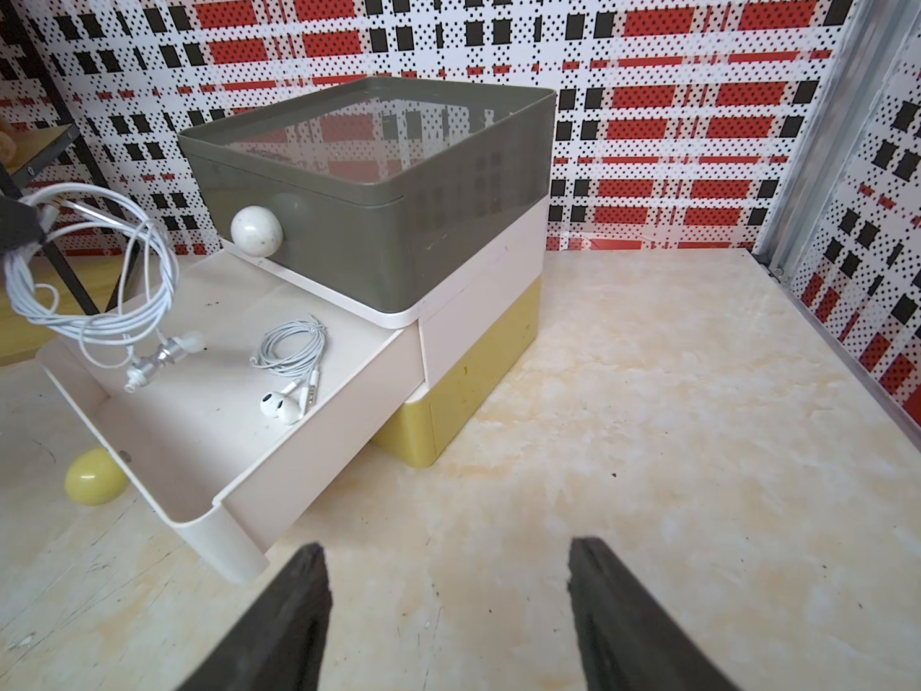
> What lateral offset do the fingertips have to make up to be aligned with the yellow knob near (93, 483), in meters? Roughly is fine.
0.19m to the left
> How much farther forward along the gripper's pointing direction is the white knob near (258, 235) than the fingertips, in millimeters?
about 186mm
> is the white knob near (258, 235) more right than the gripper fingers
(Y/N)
N
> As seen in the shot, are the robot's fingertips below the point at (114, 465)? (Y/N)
Y
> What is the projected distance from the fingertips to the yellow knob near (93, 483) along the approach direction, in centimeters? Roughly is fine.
about 10cm
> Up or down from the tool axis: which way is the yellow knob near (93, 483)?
down
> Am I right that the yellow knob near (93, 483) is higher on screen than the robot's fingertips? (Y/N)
Y
